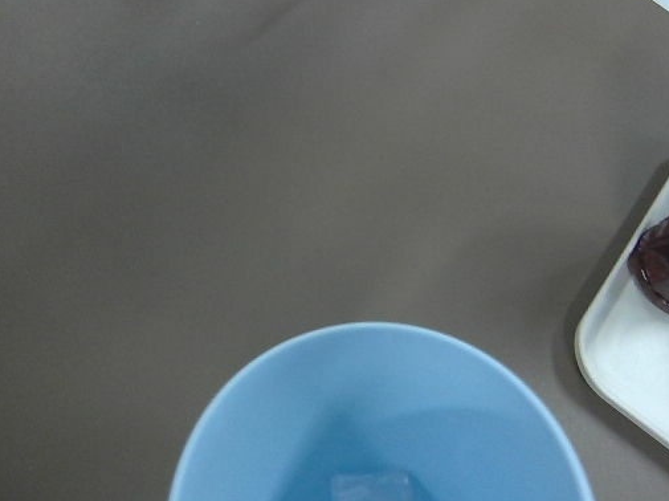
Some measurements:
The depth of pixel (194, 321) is 13.2in.
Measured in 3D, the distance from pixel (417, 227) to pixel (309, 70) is 5.3in.
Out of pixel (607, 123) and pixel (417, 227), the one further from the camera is pixel (607, 123).
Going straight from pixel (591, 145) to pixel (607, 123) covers 1.0in.
